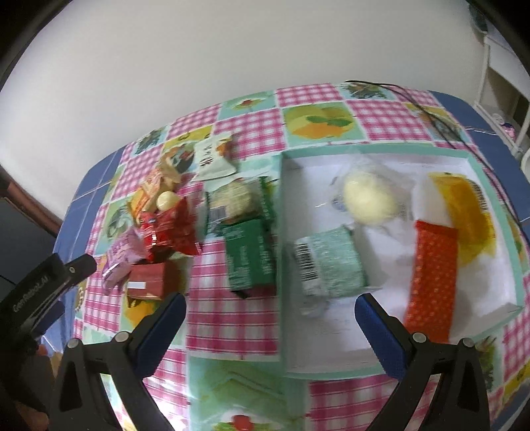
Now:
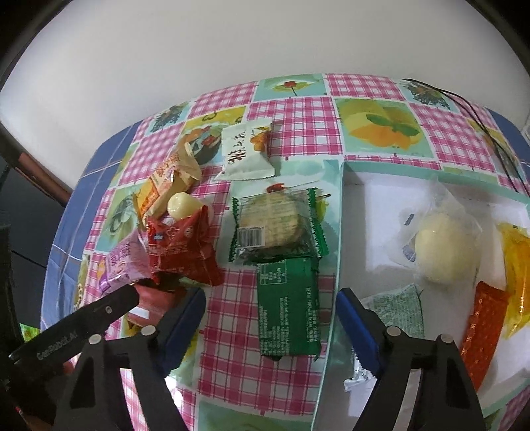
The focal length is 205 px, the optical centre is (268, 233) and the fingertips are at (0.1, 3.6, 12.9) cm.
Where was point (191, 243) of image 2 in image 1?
[177, 223]
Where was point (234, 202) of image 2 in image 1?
[206, 195]
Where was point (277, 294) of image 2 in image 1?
[238, 244]
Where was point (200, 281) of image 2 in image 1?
[184, 252]
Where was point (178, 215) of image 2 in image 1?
[165, 207]
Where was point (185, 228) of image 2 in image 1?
[171, 212]
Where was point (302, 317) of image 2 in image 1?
[257, 257]
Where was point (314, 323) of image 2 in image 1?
[267, 260]
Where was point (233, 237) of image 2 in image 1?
[207, 217]
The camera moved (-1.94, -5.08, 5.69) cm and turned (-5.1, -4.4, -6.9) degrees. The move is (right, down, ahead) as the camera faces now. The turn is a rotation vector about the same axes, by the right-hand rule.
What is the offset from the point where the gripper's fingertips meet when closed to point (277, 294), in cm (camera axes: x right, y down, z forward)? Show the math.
In image 1: (238, 244)
Lens distortion: small
Corrected for the turn = (238, 244) rotated by (5.1, 4.4, 6.9) degrees = (254, 223)
Parallax in y = 223 - 294 = -71 px
Pixels from centre = 223 - 233 = -10 px
Depth = (focal length · move down - pixels from centre · move ahead) / parallax = (205 · (-5.08) - (-10) · 5.69) / (-71) = (-1041.4 - (-56.9)) / (-71) = -984.5 / (-71) = 13.9 cm
Right of the camera = (x - centre x) · depth / focal length = (277 - 268) · 13.9 / 205 = 0.6 cm
Down from the camera = (y - centre y) · depth / focal length = (294 - 233) · 13.9 / 205 = 4.1 cm
Offset = (right, down, depth) - fingertips = (0.6, 4.1, 13.9) - (0.1, 3.6, 12.9) = (0.5, 0.5, 1.0) cm
Is that point where the fingertips would close? maybe
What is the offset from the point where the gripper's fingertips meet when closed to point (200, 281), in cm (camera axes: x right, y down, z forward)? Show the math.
In image 1: (184, 252)
Lens distortion: small
Corrected for the turn = (184, 252) rotated by (5.1, 4.4, 6.9) degrees = (201, 224)
Parallax in y = 224 - 281 = -57 px
Pixels from centre = 224 - 233 = -9 px
Depth = (focal length · move down - pixels from centre · move ahead) / parallax = (205 · (-5.08) - (-9) · 5.69) / (-57) = (-1041.4 - (-51.21)) / (-57) = -990.19 / (-57) = 17.4 cm
Right of the camera ≈ -6.2 cm
Down from the camera ≈ 4.3 cm
Offset = (right, down, depth) - fingertips = (-6.2, 4.3, 17.4) - (0.1, 3.6, 12.9) = (-6.3, 0.7, 4.5) cm
Is that point where the fingertips would close? no
